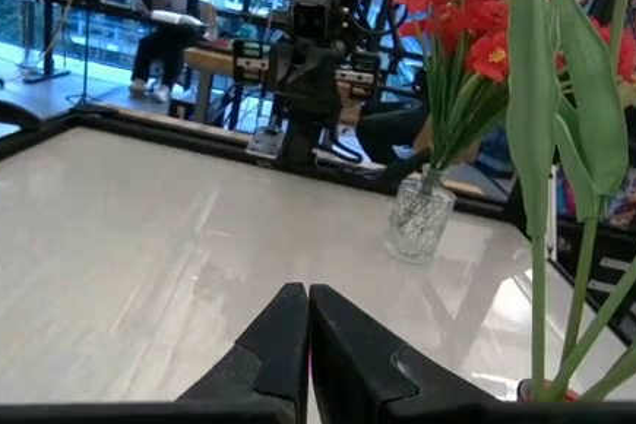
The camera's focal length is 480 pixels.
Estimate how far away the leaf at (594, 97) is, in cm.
21.2
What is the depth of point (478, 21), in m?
0.407
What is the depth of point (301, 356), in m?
0.071
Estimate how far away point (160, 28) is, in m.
3.616
